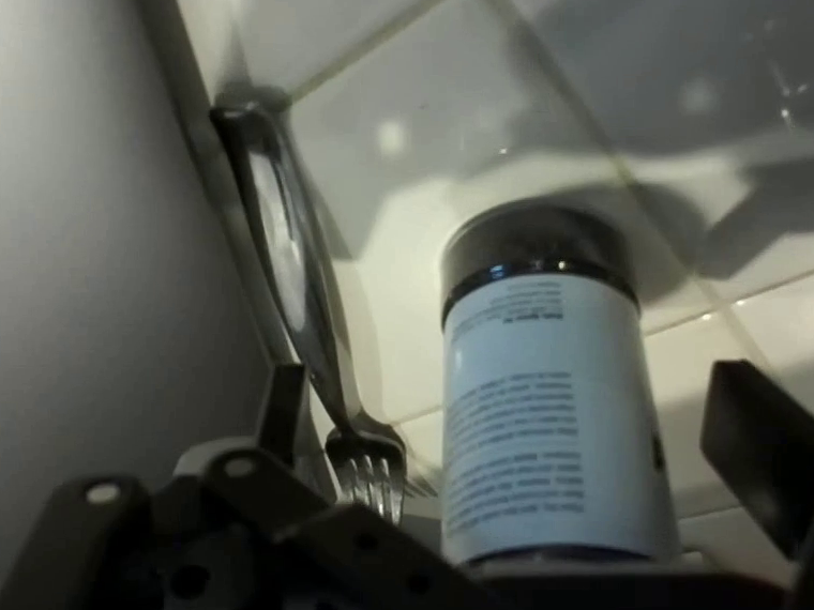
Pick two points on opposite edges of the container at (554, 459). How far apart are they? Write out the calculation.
Real span: about 4.2 cm
Edge pixels: (444, 384), (647, 379)
Span in the image = sqrt((647 - 444)^2 + (384 - 379)^2) = 203 px
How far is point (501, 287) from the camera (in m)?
0.171
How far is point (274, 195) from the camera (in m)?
0.179
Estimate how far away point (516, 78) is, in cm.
15.6
